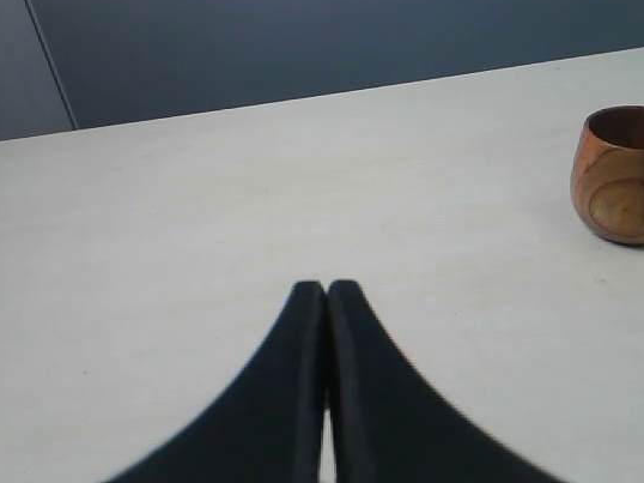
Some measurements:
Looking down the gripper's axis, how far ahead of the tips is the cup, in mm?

239 millimetres

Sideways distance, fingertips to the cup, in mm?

191 millimetres to the right

